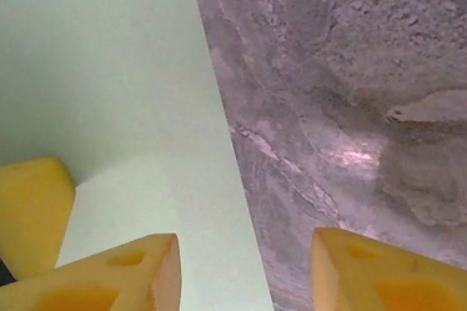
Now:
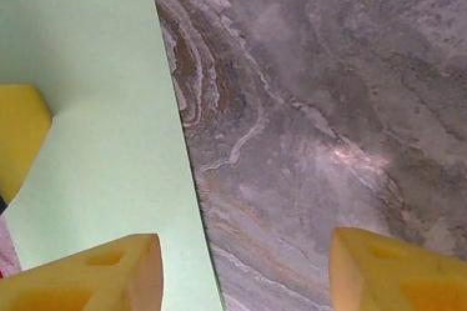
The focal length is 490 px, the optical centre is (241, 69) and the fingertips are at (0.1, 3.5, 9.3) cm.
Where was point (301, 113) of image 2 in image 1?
[249, 139]
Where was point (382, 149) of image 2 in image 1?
[316, 168]
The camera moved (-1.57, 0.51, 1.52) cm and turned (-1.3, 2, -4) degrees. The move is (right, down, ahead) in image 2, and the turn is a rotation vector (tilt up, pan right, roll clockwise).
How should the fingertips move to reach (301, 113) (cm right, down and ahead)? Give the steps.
In image 1: (249, 139)
Lens distortion: small
Corrected for the turn = (249, 139) rotated by (1.3, -2, 4) degrees = (227, 128)
Parallax in x = 227 - 301 = -74 px
Pixels from centre = 227 - 241 = -14 px
Depth = (focal length * move right - pixels from centre * move ahead) / parallax = (490 * (-1.57) - (-14) * 1.52) / (-74) = (-769.3 - (-21.28)) / (-74) = -748.02 / (-74) = 10.1 cm
Right of the camera = (x - centre x) * depth / focal length = (301 - 241) * 10.1 / 490 = 1.2 cm
Down from the camera = (y - centre y) * depth / focal length = (113 - 69) * 10.1 / 490 = 0.9 cm
From the fingertips = (right, down, depth) - fingertips = (1.2, 0.9, 10.1) - (0.1, 3.5, 9.3) = (1.1, -2.6, 0.8) cm
Between the fingers? no
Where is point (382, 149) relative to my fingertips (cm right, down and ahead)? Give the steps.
In image 1: (316, 168)
Lens distortion: small
Corrected for the turn = (316, 168) rotated by (1.3, -2, 4) degrees = (292, 160)
Parallax in x = 292 - 382 = -90 px
Pixels from centre = 292 - 241 = 51 px
Depth = (focal length * move right - pixels from centre * move ahead) / parallax = (490 * (-1.57) - 51 * 1.52) / (-90) = (-769.3 - 77.52) / (-90) = -846.82 / (-90) = 9.4 cm
Right of the camera = (x - centre x) * depth / focal length = (382 - 241) * 9.4 / 490 = 2.7 cm
Down from the camera = (y - centre y) * depth / focal length = (149 - 69) * 9.4 / 490 = 1.5 cm
From the fingertips = (right, down, depth) - fingertips = (2.7, 1.5, 9.4) - (0.1, 3.5, 9.3) = (2.6, -2.0, 0.1) cm
Between the fingers? maybe
